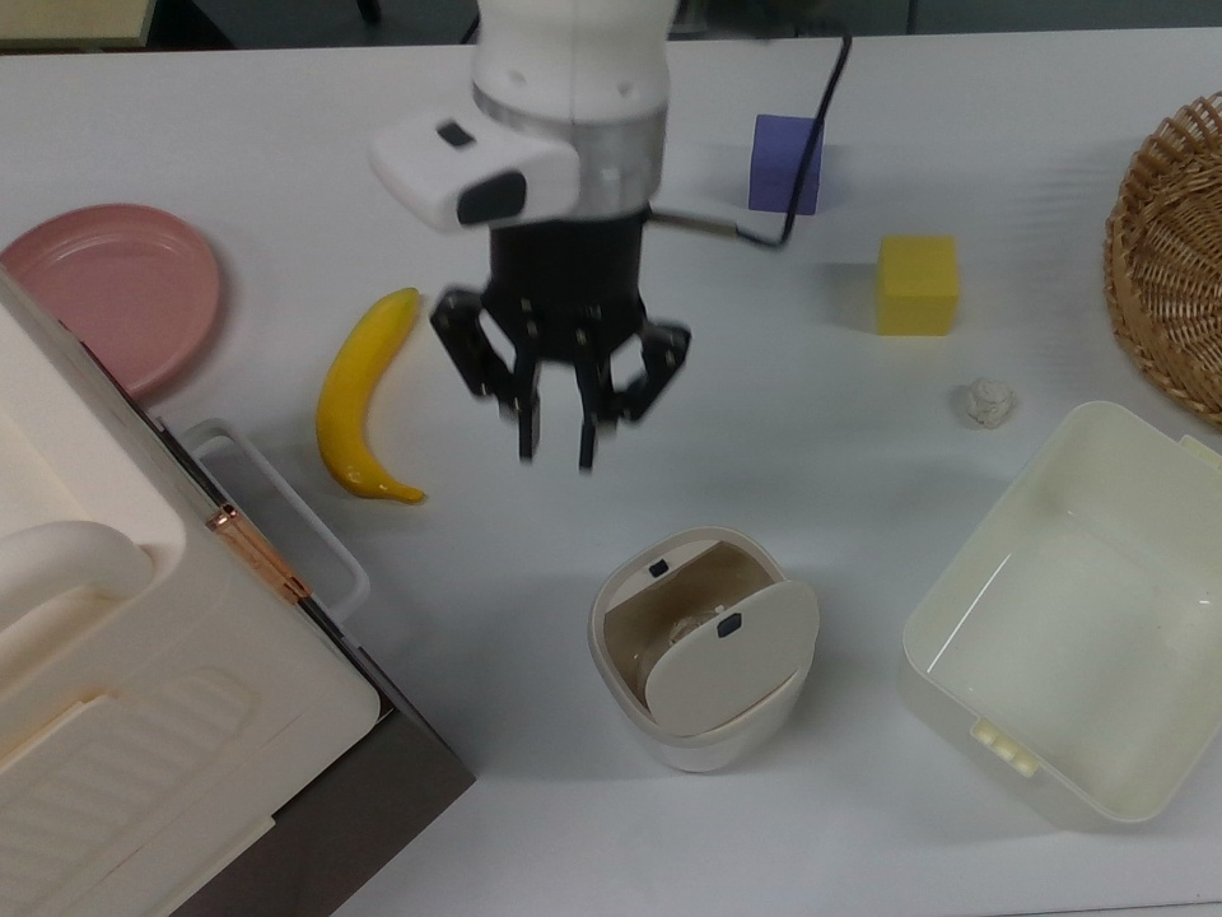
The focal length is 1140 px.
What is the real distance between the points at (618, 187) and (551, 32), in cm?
7.5
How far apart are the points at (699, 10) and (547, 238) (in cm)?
13.9
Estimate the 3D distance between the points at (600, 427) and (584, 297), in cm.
10.7
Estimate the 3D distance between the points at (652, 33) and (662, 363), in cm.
17.6
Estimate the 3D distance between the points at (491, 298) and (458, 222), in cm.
10.4
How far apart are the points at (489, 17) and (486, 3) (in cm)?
0.7
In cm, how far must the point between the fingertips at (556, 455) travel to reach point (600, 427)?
4.2
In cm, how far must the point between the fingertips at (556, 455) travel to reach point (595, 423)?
4.8
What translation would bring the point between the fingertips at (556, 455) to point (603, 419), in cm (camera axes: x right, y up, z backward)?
3.3, 2.0, 3.7
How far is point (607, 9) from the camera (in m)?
0.451
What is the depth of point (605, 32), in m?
0.459
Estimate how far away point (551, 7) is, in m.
0.447
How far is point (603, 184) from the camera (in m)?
0.504
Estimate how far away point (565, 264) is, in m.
0.534
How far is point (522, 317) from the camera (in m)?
0.583
